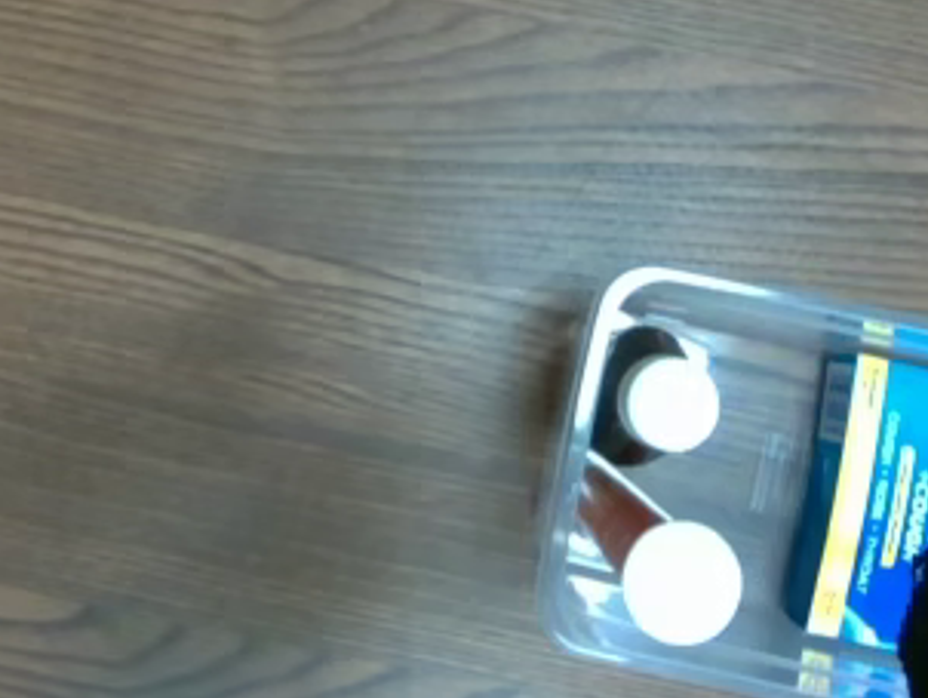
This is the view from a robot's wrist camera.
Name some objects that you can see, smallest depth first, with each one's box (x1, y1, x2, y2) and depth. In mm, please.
1. bottle with white cap: [578, 452, 744, 646]; 286 mm
2. bottle with white cap: [593, 326, 719, 464]; 315 mm

